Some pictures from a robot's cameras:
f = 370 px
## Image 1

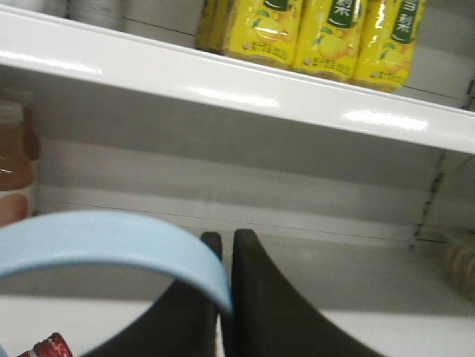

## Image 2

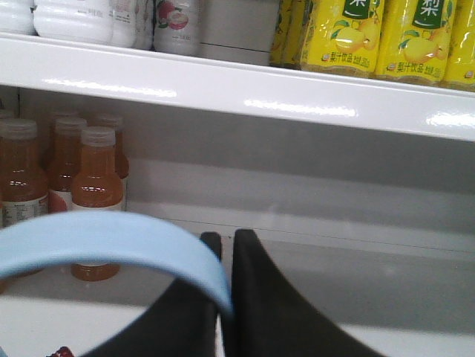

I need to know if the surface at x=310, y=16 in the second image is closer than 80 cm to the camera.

Yes

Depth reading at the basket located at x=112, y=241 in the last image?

8.3 cm

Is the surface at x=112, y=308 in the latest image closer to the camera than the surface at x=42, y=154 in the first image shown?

Yes

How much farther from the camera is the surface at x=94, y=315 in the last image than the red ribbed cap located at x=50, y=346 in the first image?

12.4 cm

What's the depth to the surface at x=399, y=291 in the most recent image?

56.2 cm

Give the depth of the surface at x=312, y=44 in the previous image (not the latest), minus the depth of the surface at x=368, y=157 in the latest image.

-28.9 cm

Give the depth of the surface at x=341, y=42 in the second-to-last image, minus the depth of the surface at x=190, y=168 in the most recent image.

-29.6 cm

